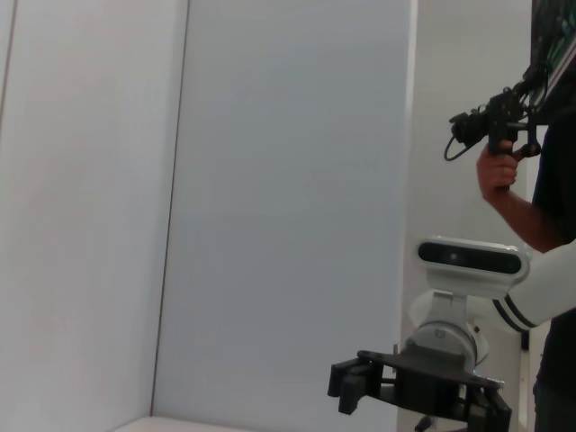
Please report the distance between the lens and pixel (243, 131).
[A] 21.9 inches
[B] 37.1 inches
B
Please report the distance between the lens and pixel (87, 141).
[A] 28.7 inches
[B] 17.4 inches
A
Please report the distance between the lens and pixel (319, 266).
[A] 17.2 inches
[B] 34.5 inches
[C] 139.4 inches
[D] 69.3 inches
B
Please report the distance between the lens and pixel (128, 22).
[A] 7.0 inches
[B] 32.0 inches
[C] 15.0 inches
B
Please report the distance between the lens and pixel (204, 286).
[A] 36.3 inches
[B] 23.2 inches
A
